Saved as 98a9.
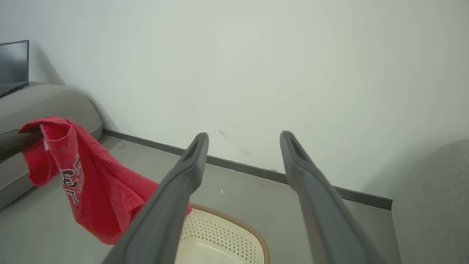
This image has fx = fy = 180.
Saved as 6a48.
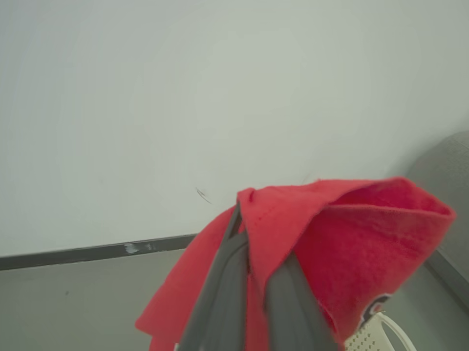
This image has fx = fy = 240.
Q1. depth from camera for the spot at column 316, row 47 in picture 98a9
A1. Somewhere near 14.6 inches.

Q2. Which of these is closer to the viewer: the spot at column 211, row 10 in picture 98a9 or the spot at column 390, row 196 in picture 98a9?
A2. Looks like the spot at column 211, row 10 in picture 98a9.

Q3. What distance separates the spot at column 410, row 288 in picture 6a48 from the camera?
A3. Around 20.8 inches.

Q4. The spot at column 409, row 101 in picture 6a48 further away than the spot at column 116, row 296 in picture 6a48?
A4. no

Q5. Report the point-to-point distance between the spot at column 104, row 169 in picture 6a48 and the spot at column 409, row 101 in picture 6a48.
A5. Close to 25.8 inches.

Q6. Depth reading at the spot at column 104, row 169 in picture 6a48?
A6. About 19.7 inches.

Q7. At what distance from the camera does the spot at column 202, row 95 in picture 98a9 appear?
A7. The depth is 22.9 inches.

